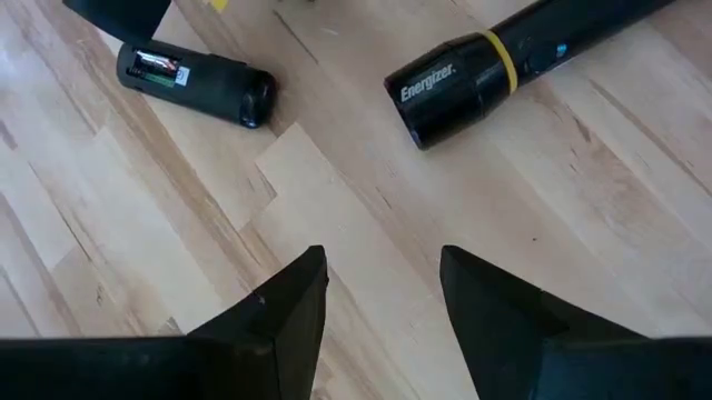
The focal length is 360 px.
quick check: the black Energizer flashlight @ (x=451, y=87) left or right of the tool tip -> I'm going with right.
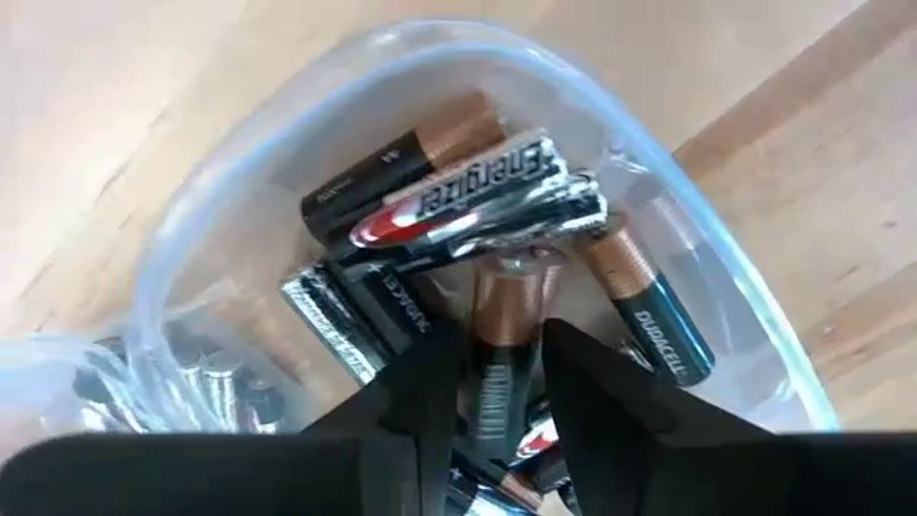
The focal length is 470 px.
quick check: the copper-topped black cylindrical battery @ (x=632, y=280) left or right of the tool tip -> I'm going with right.
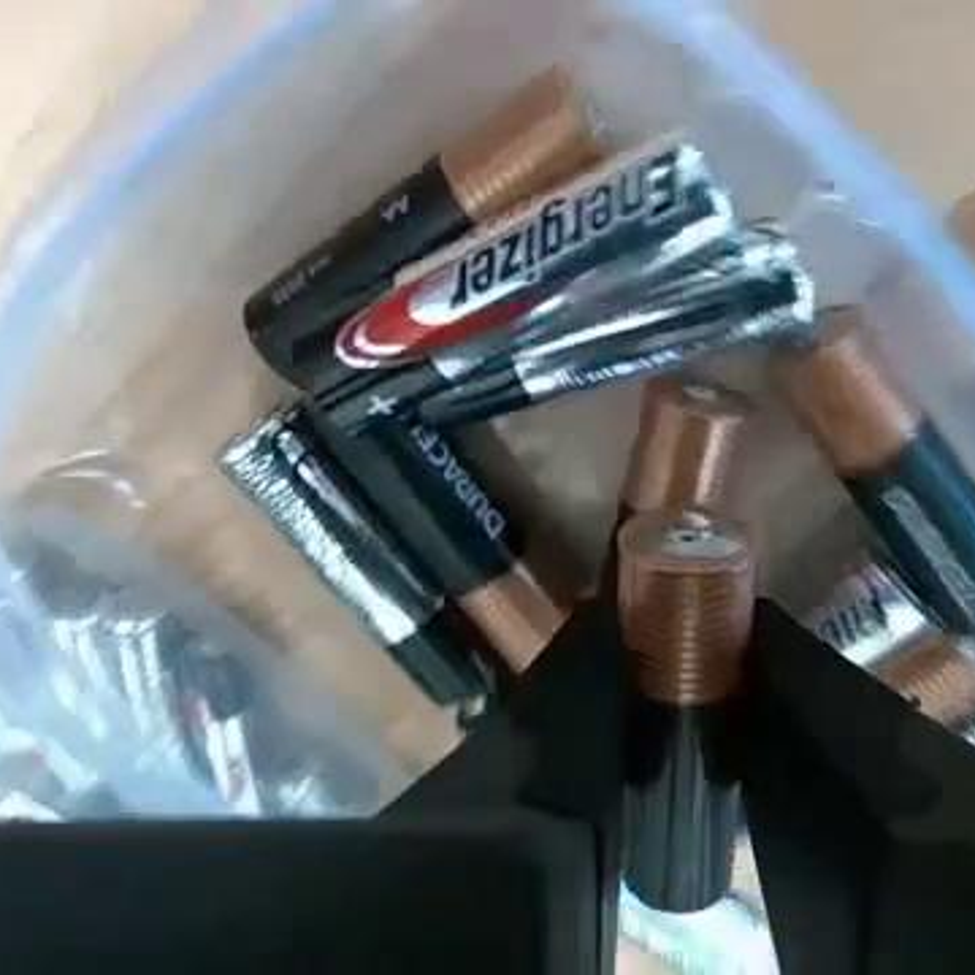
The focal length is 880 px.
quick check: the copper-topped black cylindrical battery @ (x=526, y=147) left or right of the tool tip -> I'm going with left.
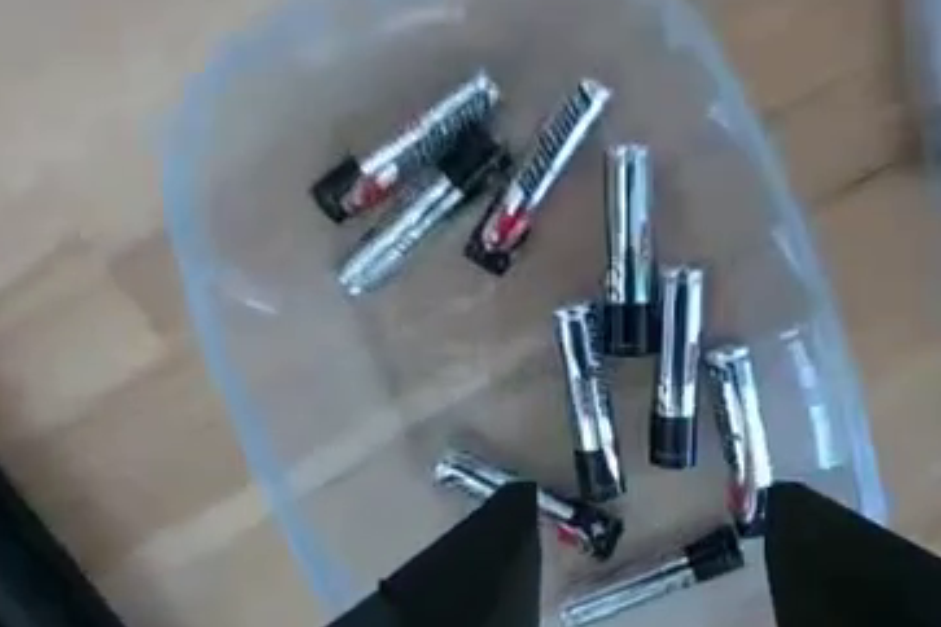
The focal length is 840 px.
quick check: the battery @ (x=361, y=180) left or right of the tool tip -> I'm going with left.
